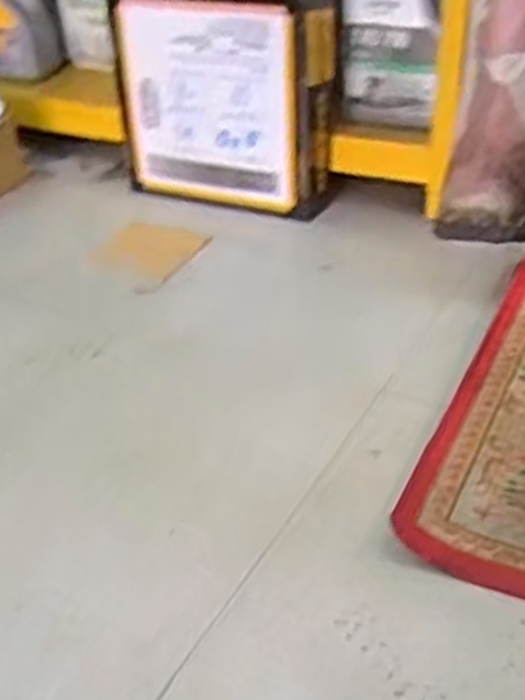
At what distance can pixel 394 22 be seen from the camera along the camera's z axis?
52.48 inches

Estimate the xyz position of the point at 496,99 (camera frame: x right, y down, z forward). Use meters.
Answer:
(0.252, -0.266, 1.066)

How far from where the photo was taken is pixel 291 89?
4.348 ft

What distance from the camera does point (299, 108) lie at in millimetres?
1350

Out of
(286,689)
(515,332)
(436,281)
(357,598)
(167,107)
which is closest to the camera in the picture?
(286,689)

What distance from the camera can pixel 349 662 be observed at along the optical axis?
28.69 inches

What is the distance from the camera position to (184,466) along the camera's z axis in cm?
96.8

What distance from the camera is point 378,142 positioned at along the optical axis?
1369mm

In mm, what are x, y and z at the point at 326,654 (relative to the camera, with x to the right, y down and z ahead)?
(55, 257, 736)

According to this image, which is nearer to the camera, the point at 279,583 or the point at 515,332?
the point at 279,583

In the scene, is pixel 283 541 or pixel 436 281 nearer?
pixel 283 541

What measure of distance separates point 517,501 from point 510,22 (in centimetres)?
52.2

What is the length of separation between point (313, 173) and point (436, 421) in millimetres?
551

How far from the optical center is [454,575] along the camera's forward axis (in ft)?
2.631

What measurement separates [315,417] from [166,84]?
628mm

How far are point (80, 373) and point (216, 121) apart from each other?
46.9 cm

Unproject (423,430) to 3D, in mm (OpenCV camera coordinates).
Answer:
(171, 88, 973)

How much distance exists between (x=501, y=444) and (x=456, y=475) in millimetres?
80

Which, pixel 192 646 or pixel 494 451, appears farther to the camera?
pixel 494 451

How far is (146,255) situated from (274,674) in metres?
0.764

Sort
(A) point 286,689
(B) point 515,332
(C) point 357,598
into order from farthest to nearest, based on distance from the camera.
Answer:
(B) point 515,332
(C) point 357,598
(A) point 286,689

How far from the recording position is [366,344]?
115.7cm

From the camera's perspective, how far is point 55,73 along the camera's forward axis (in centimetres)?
181.9
